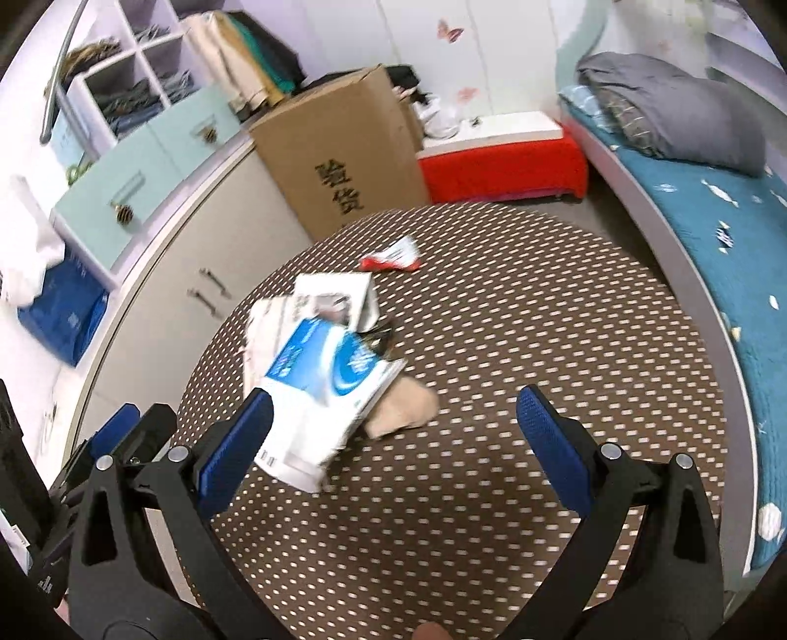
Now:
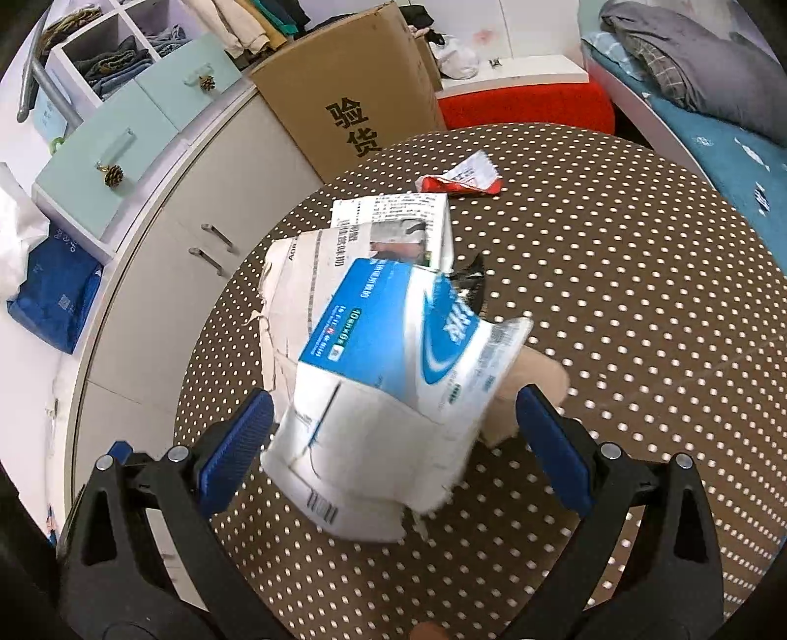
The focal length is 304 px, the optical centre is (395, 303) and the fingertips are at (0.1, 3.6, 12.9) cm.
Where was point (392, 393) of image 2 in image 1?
[313, 398]
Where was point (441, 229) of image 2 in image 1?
[362, 300]
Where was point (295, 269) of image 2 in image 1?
[268, 321]
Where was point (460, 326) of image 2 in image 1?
[361, 363]
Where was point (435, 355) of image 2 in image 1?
[343, 378]
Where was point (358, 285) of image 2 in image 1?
[301, 335]
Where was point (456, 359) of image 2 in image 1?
[359, 383]
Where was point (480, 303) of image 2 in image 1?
[383, 349]
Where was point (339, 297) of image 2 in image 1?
[290, 341]
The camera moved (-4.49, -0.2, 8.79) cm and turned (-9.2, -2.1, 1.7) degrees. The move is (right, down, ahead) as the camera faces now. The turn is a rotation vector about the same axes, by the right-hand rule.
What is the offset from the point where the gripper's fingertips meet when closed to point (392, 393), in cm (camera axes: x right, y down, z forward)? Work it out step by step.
In image 1: (313, 398)
Lens distortion: too large to triangulate
Depth by eye ~ 10.5 cm
Right of the camera = (x - centre x) * depth / focal length = (392 - 395) * 10.5 / 304 = -0.1 cm
Down from the camera = (y - centre y) * depth / focal length = (393 - 303) * 10.5 / 304 = 3.1 cm
Offset = (right, down, depth) - fingertips = (-0.1, 3.1, 10.5) - (0.1, 3.6, 12.9) = (-0.2, -0.5, -2.4) cm
Would the fingertips close on that exact spot? maybe
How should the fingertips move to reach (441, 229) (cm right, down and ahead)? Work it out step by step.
In image 1: (362, 300)
Lens distortion: small
Corrected for the turn = (362, 300) rotated by (9.2, 2.1, -1.7) degrees = (372, 252)
Shift in x = 372 - 441 = -69 px
Pixels from centre = 372 - 395 = -23 px
Depth = (focal length * move right - pixels from centre * move ahead) / shift = (304 * (-4.49) - (-23) * 8.79) / (-69) = (-1364.96 - (-202.17)) / (-69) = -1162.79 / (-69) = 16.9 cm
Right of the camera = (x - centre x) * depth / focal length = (441 - 395) * 16.9 / 304 = 2.6 cm
Down from the camera = (y - centre y) * depth / focal length = (229 - 303) * 16.9 / 304 = -4.1 cm
Offset = (right, down, depth) - fingertips = (2.6, -4.1, 16.9) - (0.1, 3.6, 12.9) = (2.5, -7.7, 4.0) cm
Would the fingertips close on that exact spot? no
